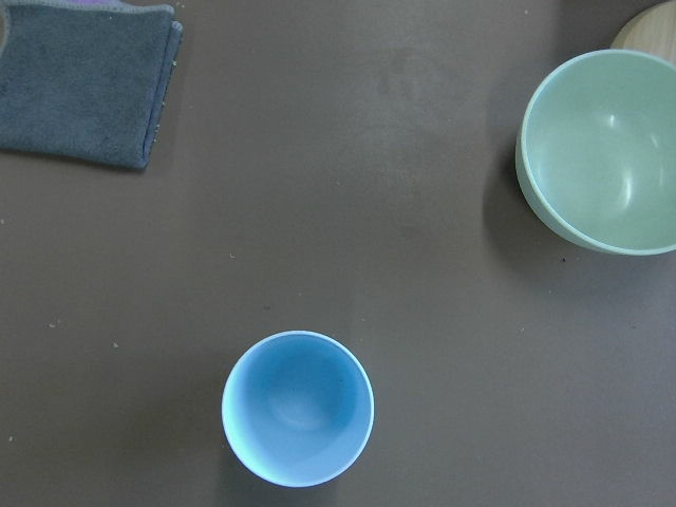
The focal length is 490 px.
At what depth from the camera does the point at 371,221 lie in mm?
350

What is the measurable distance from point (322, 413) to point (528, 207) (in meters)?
0.206

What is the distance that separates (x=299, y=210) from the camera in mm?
351

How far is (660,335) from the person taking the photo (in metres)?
0.339

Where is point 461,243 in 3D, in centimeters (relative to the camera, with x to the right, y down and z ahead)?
(8.7, -0.6, 34.8)

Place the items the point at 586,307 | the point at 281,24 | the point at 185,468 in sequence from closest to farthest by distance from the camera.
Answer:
the point at 185,468 → the point at 586,307 → the point at 281,24

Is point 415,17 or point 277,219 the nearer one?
point 277,219

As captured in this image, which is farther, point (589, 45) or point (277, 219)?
point (589, 45)

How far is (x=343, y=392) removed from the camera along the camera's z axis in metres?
0.323

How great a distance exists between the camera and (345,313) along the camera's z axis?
1.112 ft

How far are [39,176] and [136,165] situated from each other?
2.88 inches

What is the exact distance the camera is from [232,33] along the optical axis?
374mm

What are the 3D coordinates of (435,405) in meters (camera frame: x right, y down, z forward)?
(0.065, 0.103, 0.329)

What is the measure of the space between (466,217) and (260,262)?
151 millimetres

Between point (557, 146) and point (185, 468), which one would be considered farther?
point (557, 146)

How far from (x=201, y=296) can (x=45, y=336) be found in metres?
0.108

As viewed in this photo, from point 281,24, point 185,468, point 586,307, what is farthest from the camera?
point 281,24

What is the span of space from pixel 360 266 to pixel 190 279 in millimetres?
119

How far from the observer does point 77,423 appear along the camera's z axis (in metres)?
0.323

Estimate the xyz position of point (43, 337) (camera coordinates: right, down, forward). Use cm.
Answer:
(-20.2, 5.8, 33.3)

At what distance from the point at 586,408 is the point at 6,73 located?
18.64 inches

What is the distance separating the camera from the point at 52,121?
0.348m

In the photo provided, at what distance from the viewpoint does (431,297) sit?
34.1 cm
